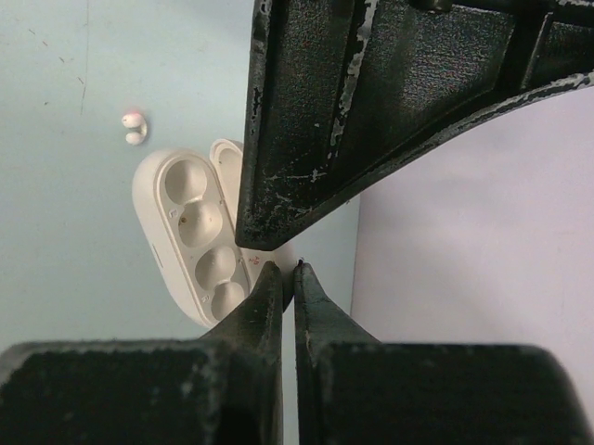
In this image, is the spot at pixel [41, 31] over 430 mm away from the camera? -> No.
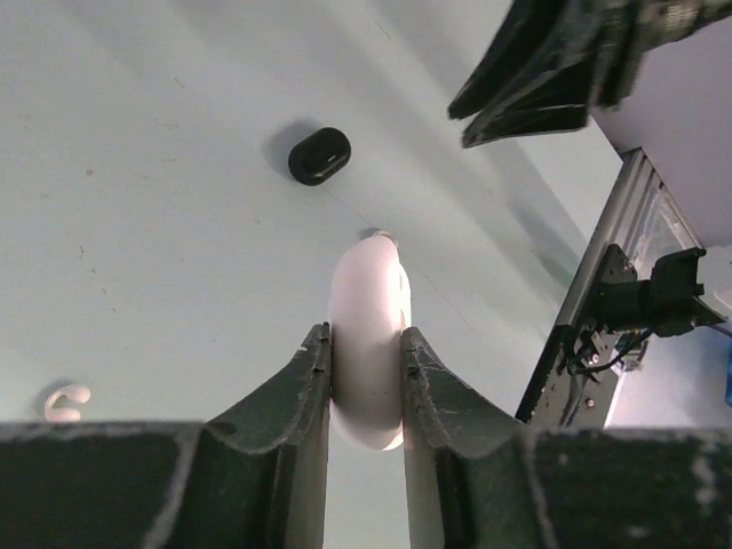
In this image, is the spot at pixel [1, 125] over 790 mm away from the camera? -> No.
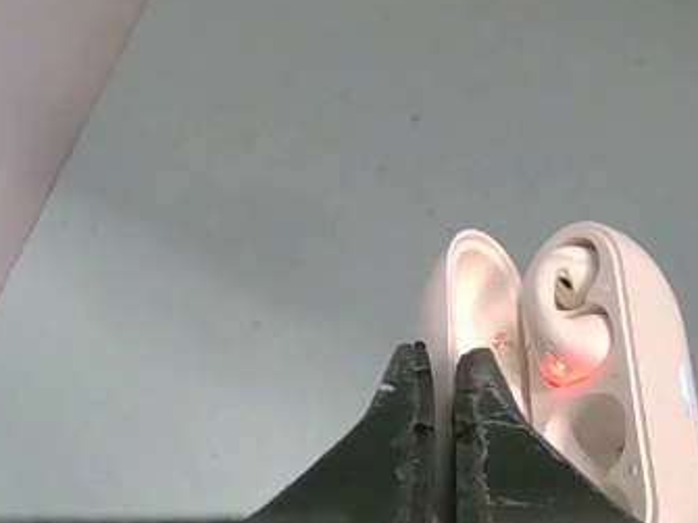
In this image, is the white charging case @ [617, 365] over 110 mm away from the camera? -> Yes.
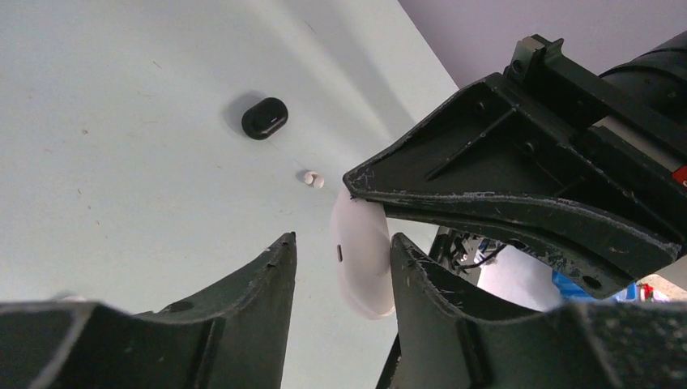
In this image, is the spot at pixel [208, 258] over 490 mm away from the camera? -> No.
